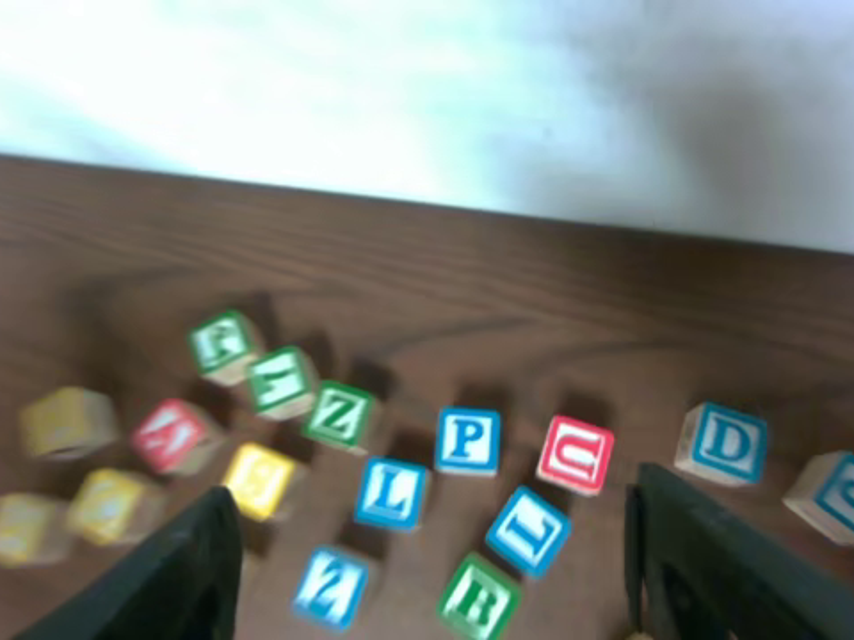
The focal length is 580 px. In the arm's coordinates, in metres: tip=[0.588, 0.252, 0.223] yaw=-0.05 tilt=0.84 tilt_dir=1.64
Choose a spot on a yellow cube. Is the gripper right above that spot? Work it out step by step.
Yellow cube: pixel (66, 420)
Going straight down, the gripper lands at: (477, 552)
Offset right in the image ≈ -0.227 m
Offset up in the image ≈ 0.066 m
Image right, in the arm's axes = (cos(yaw), sin(yaw)) = (cos(-0.05), sin(-0.05)) = (0.999, -0.050)
Image up, in the arm's axes = (-sin(yaw), cos(yaw)) = (0.050, 0.999)
Move = offset right × image right + offset up × image up = -0.227 × (0.999, -0.050) + 0.066 × (0.050, 0.999) = (-0.223, 0.077) m
New position = tip + move = (0.588, 0.252) + (-0.223, 0.077) = (0.365, 0.329) m
Length of the move = √((-0.223)² + 0.077²) = 0.236 m
Lined up (within 0.02 m)? 0.236 ≥ 0.02, so no
